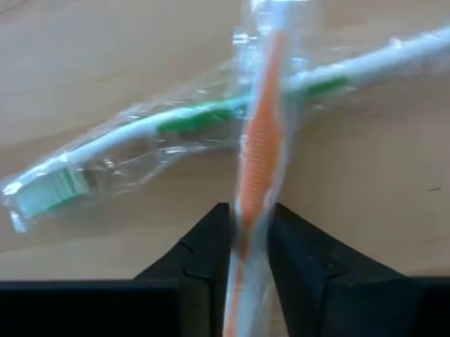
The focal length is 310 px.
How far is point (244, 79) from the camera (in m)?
0.100
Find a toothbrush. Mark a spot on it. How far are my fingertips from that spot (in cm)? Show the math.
Where the fingertips would meet: pixel (255, 217), depth ≈ 10.9 cm
Toothbrush: pixel (265, 137), depth ≈ 9.8 cm
Ahead = object depth - fingertip depth = 9.8 - 10.9 = -1.1 cm
Right of the fingertips ≈ 0.2 cm
Down from the fingertips ≈ -2.7 cm
Distance = √(ahead² + right² + down²) = √((-1.1)² + 0.2² + (-2.7)²) = 2.9 cm
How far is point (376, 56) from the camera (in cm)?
9.2
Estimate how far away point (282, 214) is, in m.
0.095
